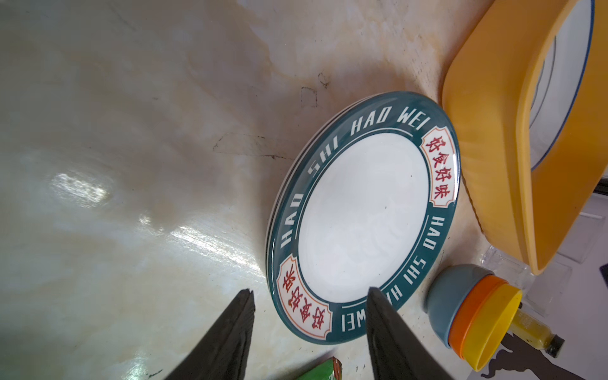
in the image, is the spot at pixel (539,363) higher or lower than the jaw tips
The spot at pixel (539,363) is lower in the image.
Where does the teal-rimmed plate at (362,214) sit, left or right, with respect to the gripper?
Looks like right.
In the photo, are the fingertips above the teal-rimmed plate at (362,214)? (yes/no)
No.
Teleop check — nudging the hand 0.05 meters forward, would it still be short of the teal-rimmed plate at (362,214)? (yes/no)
yes
